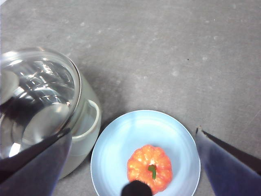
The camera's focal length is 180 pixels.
left or right to line up w/ the plate at pixel [118, 151]? Return JSON.
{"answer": "left"}
the pumpkin at pixel [149, 168] relative to the jaws, all three axes please
(in millimeters) Return JSON. Count right and up and forward as positive.
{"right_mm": 25, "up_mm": -139, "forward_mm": 118}
How far up or down in the gripper frame must the TCP shift to be aligned with the plate at pixel [118, 151]? (in millimeters) Return JSON. Count up as positive.
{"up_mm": -163}
